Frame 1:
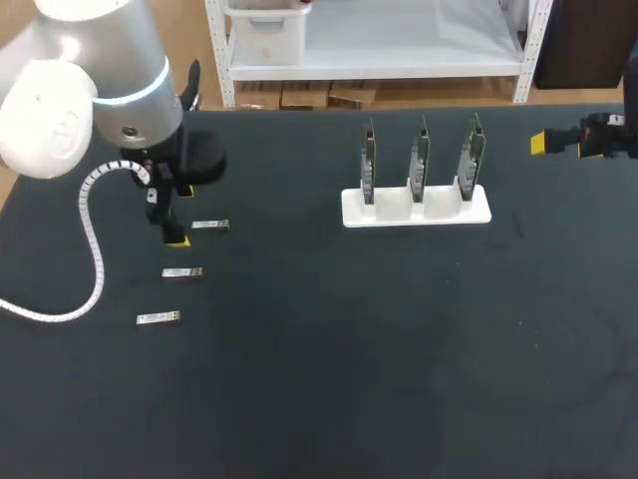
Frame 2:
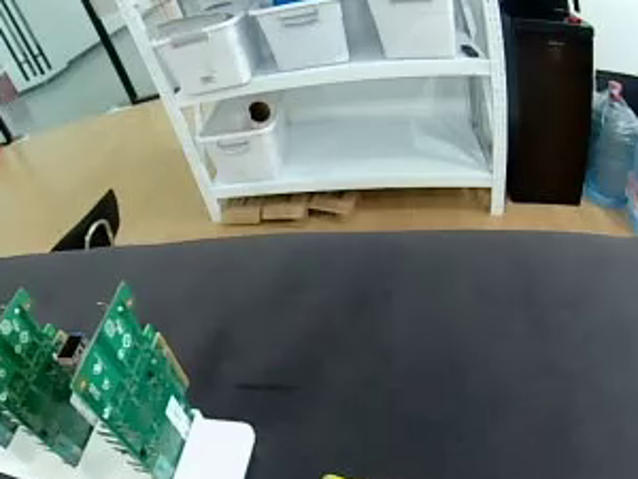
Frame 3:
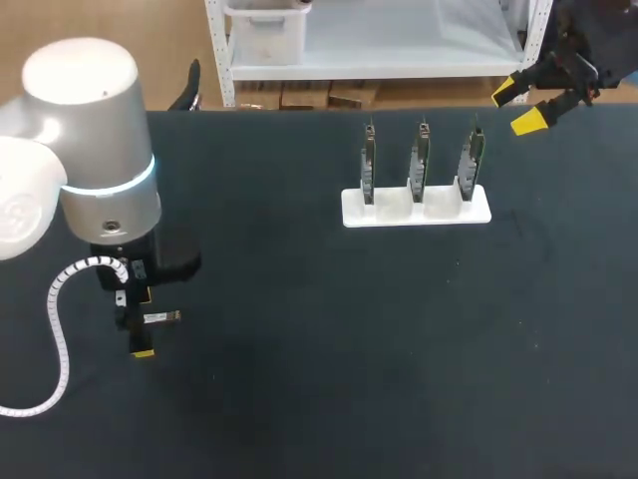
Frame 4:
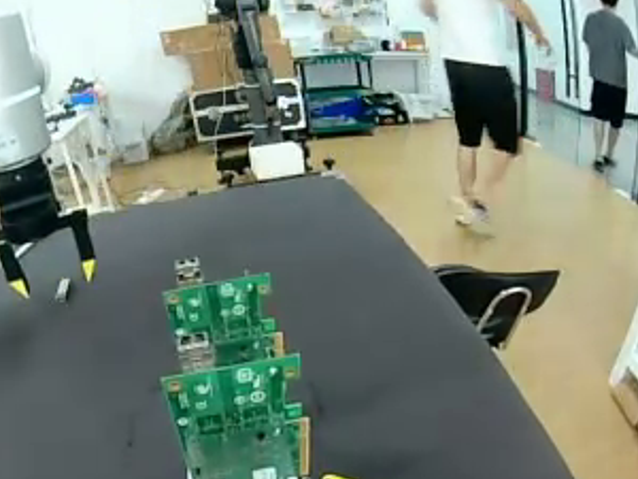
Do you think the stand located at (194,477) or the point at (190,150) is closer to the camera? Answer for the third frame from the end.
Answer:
That's the stand located at (194,477).
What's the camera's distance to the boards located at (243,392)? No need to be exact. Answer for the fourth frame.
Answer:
The depth is 8 in.
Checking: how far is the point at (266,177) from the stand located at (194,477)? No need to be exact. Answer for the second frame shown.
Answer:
approx 58 in
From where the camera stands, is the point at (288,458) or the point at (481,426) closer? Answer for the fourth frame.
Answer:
Pretty sure it's the point at (288,458).
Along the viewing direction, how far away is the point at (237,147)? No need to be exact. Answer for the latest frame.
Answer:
Close to 124 in.
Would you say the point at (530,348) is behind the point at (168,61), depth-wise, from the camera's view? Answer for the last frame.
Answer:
No
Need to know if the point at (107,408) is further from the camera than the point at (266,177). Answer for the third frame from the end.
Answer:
No
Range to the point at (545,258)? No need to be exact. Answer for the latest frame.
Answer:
The point at (545,258) sits about 80 in away.
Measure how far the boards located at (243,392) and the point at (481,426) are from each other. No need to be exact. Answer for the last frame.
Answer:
It's about 9 in.
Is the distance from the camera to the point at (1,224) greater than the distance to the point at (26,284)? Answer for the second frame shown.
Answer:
Yes
